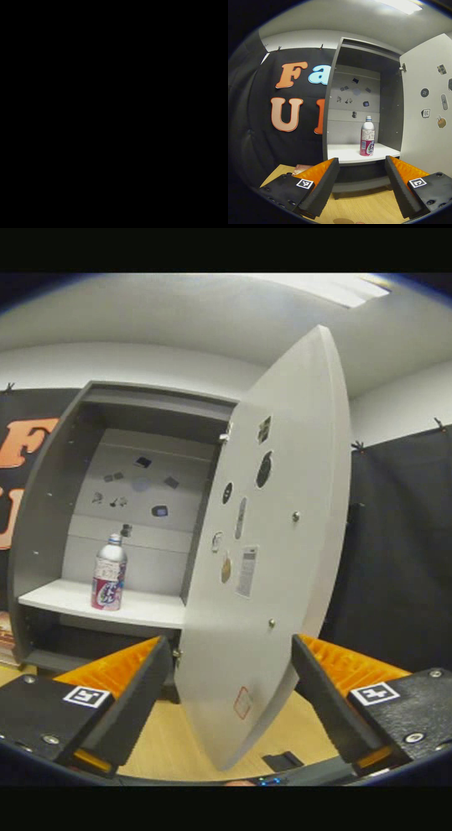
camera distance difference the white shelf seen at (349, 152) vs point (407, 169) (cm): 34
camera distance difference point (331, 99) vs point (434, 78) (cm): 42
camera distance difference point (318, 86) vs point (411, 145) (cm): 50
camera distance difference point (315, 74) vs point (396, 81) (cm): 36
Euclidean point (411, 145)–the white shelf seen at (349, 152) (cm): 28
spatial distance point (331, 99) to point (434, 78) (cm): 58
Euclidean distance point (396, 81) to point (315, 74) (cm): 67
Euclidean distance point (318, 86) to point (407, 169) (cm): 84
